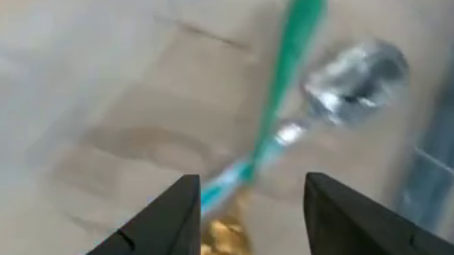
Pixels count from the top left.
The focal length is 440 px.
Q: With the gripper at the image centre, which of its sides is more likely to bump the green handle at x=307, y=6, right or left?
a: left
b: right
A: b
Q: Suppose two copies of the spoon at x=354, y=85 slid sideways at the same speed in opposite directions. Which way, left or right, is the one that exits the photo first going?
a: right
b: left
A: a
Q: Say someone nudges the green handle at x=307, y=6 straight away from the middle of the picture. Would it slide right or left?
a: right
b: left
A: a
